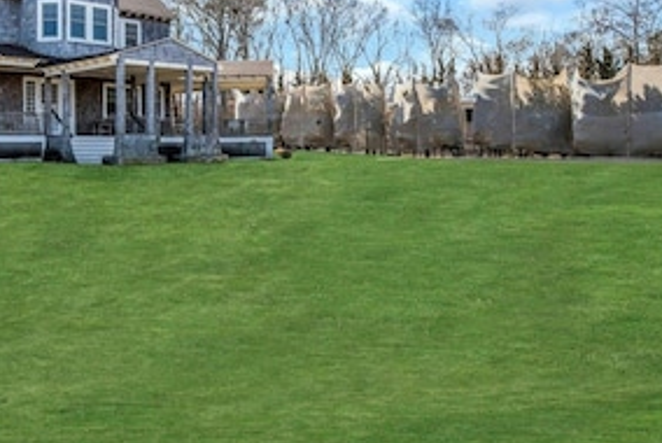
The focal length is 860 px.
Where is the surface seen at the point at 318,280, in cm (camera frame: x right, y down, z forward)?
(-24, 98, 1468)

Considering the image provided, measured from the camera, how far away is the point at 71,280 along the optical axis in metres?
14.5

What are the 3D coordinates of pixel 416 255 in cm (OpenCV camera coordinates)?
(151, 59, 1614)

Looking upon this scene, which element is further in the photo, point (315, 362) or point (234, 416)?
point (315, 362)

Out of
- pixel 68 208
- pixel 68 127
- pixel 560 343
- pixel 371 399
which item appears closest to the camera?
pixel 371 399

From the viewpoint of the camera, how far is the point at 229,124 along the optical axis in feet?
114

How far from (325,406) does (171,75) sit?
27653mm

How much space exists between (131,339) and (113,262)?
175 inches

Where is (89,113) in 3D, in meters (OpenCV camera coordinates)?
(-9.96, -4.45, 34.60)

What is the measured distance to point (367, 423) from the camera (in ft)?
27.3

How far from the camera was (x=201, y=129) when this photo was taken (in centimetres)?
3711

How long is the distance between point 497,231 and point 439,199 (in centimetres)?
347

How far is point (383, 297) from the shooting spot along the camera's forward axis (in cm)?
1368

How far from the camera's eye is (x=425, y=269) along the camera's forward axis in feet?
50.0

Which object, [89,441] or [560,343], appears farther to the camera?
[560,343]

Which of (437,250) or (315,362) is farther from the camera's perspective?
(437,250)

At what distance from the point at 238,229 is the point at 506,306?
22.6 ft

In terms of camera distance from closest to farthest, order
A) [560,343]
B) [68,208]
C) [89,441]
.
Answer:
[89,441]
[560,343]
[68,208]

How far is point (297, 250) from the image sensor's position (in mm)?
16630

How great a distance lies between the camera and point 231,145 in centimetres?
3404

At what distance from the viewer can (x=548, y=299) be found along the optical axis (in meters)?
13.6

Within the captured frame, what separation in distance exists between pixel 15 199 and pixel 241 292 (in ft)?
31.2

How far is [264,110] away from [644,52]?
26.6 meters
